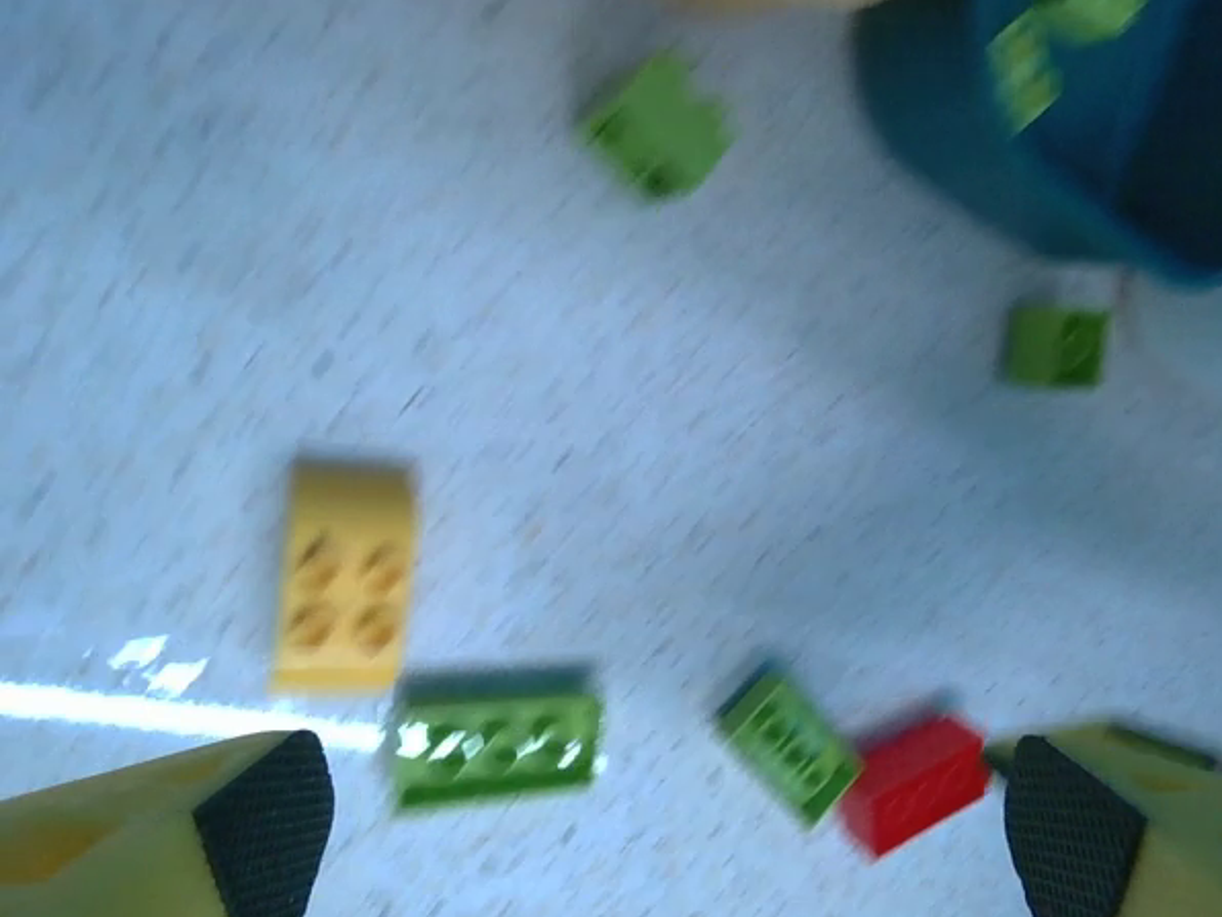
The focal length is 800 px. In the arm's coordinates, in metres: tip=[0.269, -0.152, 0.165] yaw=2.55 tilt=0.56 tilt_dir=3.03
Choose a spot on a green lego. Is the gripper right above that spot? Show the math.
Green lego: pixel (663, 134)
Going straight down, the gripper lands at: (419, 513)
Error right in the picture ~ 0.064 m
Error up in the picture ~ 0.096 m
Picture right, in the arm's axes = (cos(yaw), sin(yaw)) = (cos(2.55), sin(2.55)) = (-0.830, 0.558)
Picture up, in the arm's axes = (-sin(yaw), cos(yaw)) = (-0.558, -0.830)
Move = error right * picture right + error up * picture up = 0.064 * (-0.830, 0.558) + 0.096 * (-0.558, -0.830) = (-0.107, -0.044) m
Target = tip + move = (0.269, -0.152) + (-0.107, -0.044) = (0.162, -0.196) m
Distance to move = sqrt((-0.107)**2 + (-0.044)**2) = 0.116 m
Lined up (within 0.02 m)? 0.116 >= 0.02, so no
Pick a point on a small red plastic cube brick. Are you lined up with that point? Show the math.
Small red plastic cube brick: pixel (927, 772)
Going straight down, the gripper lands at: (419, 513)
Error right in the picture ~ 0.189 m
Error up in the picture ~ -0.129 m
Picture right, in the arm's axes = (cos(yaw), sin(yaw)) = (cos(2.55), sin(2.55)) = (-0.830, 0.558)
Picture up, in the arm's axes = (-sin(yaw), cos(yaw)) = (-0.558, -0.830)
Move = error right * picture right + error up * picture up = 0.189 * (-0.830, 0.558) + (-0.129) * (-0.558, -0.830) = (-0.085, 0.213) m
Target = tip + move = (0.269, -0.152) + (-0.085, 0.213) = (0.184, 0.061) m
Distance to move = sqrt((-0.085)**2 + 0.213**2) = 0.229 m
Lined up (within 0.02 m)? 0.229 >= 0.02, so no
